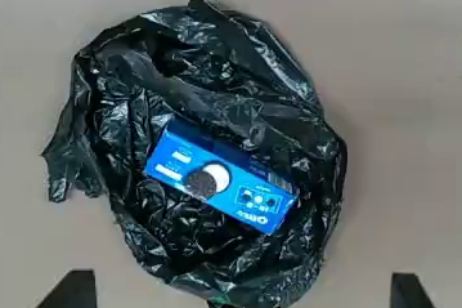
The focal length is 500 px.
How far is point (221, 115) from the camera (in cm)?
51.8
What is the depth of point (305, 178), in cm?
61.7
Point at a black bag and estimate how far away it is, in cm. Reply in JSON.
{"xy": [206, 65], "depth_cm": 52.2}
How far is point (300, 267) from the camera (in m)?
0.617
